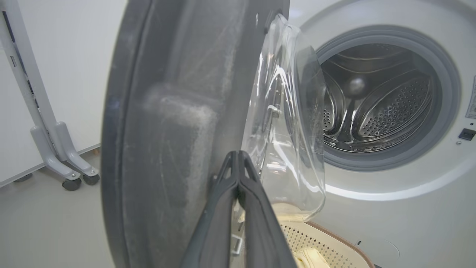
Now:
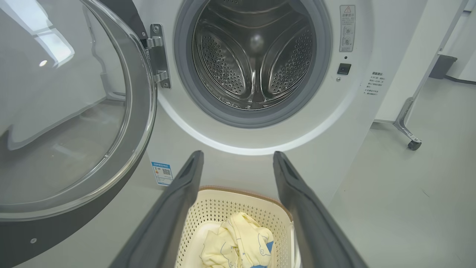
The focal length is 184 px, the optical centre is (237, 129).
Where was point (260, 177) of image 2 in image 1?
[341, 220]
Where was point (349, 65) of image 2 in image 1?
[473, 132]
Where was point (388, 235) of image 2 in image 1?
out of view
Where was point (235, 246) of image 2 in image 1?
out of view
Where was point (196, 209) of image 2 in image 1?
hidden
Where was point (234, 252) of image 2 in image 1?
out of view
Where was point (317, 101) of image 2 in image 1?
[428, 159]
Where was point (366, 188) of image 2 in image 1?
out of view
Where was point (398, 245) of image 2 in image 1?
out of view
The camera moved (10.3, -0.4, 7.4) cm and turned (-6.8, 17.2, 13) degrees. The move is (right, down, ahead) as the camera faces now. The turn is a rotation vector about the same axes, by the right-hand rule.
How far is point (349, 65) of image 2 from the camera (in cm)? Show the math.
In image 1: (473, 132)
Lens distortion: too large to triangulate
Depth by eye: about 35.6 cm
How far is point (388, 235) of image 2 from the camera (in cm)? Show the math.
In image 1: out of view, so can't triangulate
Depth by eye: about 54.8 cm
